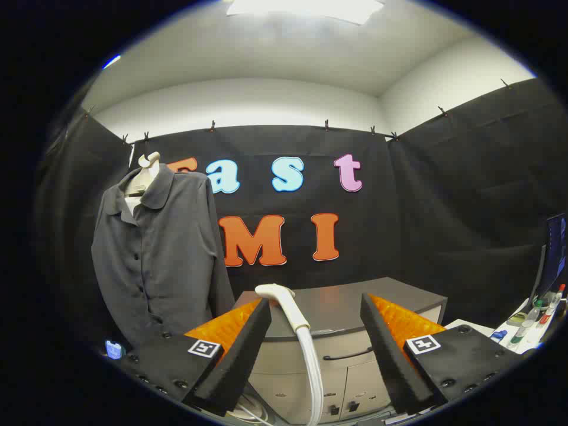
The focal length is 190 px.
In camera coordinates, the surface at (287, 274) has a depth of 1166 mm.
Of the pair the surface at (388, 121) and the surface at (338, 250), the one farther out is the surface at (388, 121).
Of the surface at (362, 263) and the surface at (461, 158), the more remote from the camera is the surface at (362, 263).
